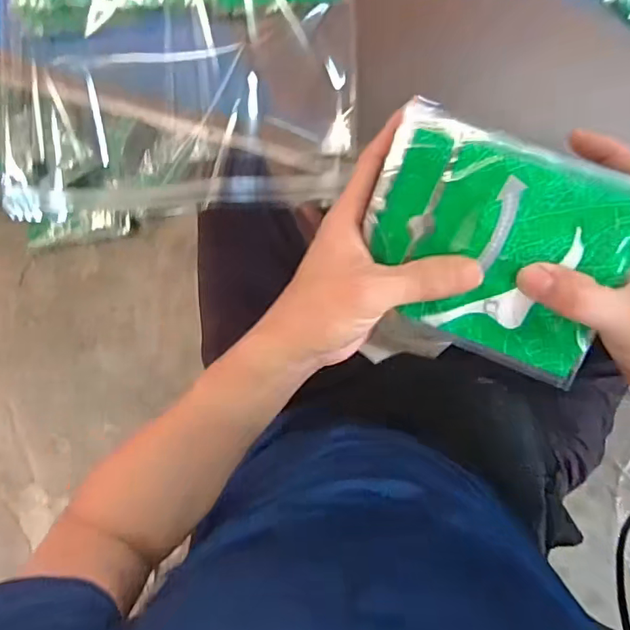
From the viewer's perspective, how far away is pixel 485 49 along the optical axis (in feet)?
1.265

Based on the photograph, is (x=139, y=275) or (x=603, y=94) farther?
(x=139, y=275)

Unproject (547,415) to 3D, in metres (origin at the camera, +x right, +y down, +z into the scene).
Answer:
(0.247, 0.103, 0.581)

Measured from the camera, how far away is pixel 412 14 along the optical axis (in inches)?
15.46

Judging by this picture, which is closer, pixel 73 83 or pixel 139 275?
pixel 73 83

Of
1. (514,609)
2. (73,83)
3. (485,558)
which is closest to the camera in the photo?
(514,609)

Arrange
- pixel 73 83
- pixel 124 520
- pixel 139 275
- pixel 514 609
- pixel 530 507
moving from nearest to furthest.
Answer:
1. pixel 514 609
2. pixel 124 520
3. pixel 73 83
4. pixel 530 507
5. pixel 139 275

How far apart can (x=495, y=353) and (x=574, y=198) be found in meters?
0.096

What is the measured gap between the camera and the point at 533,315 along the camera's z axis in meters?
0.290

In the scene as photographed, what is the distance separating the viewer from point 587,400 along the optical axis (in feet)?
1.974

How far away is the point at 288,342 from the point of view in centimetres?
30.4

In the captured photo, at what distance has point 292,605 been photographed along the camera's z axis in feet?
0.872

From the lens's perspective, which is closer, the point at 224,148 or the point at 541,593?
the point at 541,593

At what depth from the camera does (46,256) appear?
3.870ft

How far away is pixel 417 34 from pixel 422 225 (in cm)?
21.2

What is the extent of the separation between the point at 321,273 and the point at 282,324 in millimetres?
39

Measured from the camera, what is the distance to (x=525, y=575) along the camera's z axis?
324 mm

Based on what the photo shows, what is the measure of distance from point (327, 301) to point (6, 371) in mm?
1242

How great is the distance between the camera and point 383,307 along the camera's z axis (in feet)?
0.929

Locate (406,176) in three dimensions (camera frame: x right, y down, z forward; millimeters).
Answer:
(49, -78, 274)

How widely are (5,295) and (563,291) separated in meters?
1.292

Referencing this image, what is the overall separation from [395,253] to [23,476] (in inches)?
53.25

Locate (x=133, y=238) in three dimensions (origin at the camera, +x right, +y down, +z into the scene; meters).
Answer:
(-0.442, -0.191, 1.172)
